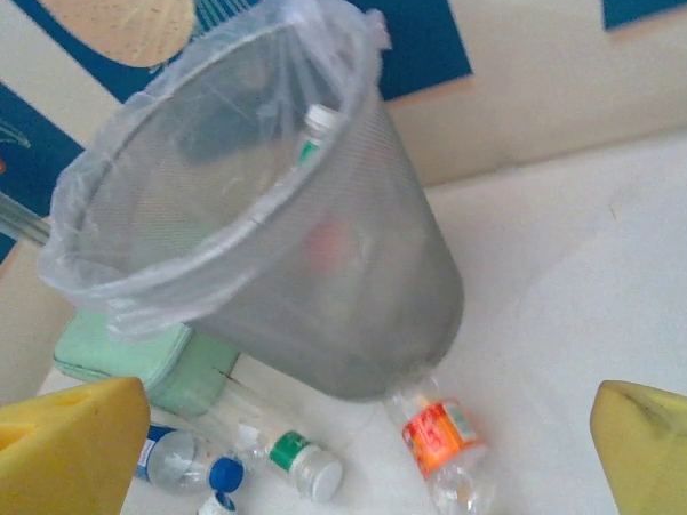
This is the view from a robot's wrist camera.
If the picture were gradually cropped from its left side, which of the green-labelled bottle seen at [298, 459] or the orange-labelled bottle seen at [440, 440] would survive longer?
the orange-labelled bottle
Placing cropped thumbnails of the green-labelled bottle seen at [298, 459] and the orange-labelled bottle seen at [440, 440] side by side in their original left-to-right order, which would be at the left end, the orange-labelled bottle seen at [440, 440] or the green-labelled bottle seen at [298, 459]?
the green-labelled bottle
